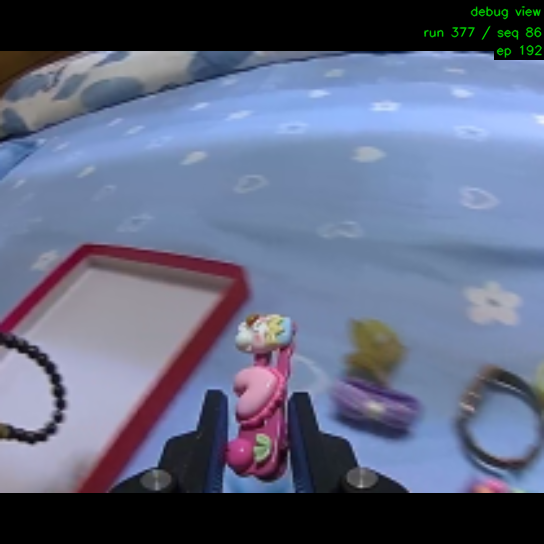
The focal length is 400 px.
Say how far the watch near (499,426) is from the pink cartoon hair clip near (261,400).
0.157 metres.
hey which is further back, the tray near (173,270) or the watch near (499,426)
The tray.
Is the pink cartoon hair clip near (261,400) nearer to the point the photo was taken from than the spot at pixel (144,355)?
Yes.
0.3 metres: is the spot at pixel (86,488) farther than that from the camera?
No.
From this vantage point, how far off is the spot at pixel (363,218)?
0.359 metres.
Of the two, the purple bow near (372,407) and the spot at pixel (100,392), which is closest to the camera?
The purple bow near (372,407).
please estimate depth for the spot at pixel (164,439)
0.231 metres.
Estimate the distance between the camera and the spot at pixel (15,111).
1.090 metres.
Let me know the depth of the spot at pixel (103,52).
1.121 metres.
